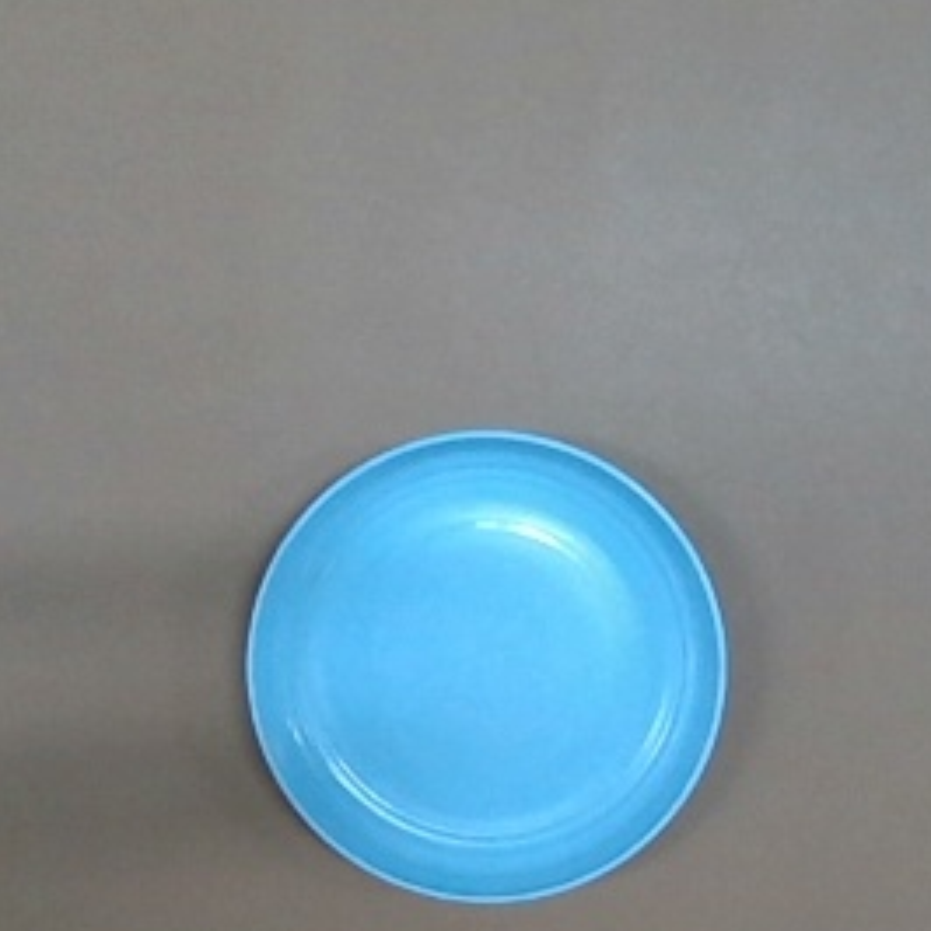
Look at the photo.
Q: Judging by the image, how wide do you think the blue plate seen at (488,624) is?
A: That'd be about 19.8 cm.
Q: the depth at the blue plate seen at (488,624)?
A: Maybe 57.5 cm.
